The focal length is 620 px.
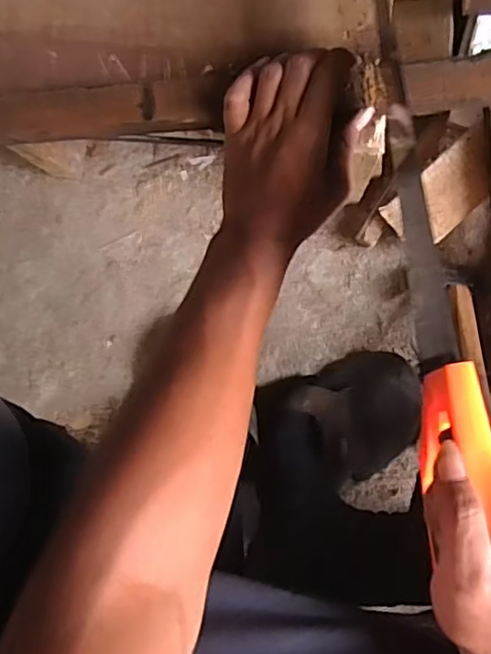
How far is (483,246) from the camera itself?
63.5 centimetres

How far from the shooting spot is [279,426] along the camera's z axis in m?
0.621

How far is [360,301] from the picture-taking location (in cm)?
65.3

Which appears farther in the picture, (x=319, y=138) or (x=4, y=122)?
(x=4, y=122)

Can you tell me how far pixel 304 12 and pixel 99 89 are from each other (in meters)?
0.158

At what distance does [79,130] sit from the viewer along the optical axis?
443mm

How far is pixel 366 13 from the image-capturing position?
43.1cm

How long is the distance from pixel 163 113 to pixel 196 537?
283 mm

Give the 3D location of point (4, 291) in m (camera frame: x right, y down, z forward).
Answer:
(-0.253, -0.039, 0.680)

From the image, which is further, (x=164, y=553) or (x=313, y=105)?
(x=313, y=105)

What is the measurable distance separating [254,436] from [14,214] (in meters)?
0.344

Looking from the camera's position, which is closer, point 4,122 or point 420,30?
point 4,122

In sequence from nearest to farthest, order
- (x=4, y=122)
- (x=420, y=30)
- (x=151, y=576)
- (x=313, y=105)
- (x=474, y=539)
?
1. (x=151, y=576)
2. (x=474, y=539)
3. (x=313, y=105)
4. (x=4, y=122)
5. (x=420, y=30)

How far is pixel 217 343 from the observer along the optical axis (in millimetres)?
348

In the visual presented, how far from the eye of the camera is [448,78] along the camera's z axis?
1.328 ft

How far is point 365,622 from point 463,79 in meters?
0.346

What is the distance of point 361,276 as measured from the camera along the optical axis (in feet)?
2.137

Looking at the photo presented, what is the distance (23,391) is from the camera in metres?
0.674

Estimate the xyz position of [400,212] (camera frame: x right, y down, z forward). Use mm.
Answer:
(156, -115, 607)

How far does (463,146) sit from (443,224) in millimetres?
79

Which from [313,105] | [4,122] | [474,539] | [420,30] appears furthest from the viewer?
[420,30]

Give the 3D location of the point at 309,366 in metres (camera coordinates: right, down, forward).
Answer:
(0.069, 0.042, 0.669)

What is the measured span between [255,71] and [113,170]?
0.980 ft
